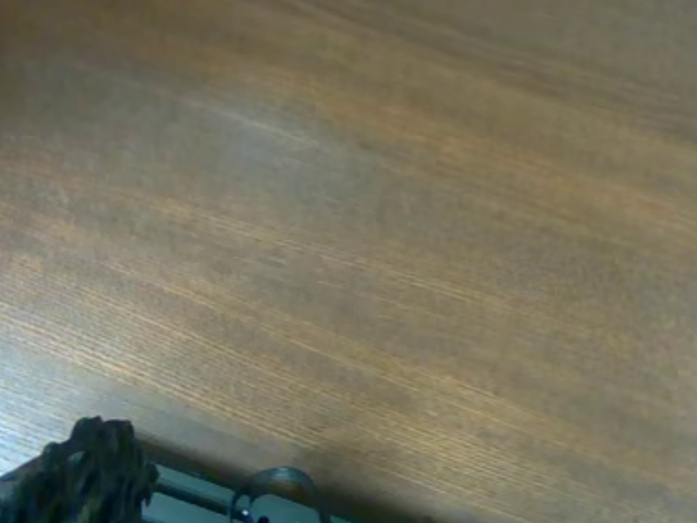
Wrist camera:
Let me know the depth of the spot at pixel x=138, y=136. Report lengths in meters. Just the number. 0.435
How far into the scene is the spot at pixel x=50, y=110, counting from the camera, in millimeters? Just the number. 443
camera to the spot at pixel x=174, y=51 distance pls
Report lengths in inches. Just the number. 17.9
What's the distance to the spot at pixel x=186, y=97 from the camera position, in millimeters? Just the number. 443
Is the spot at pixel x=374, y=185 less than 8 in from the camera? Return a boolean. false
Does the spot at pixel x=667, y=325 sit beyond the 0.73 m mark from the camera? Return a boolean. false
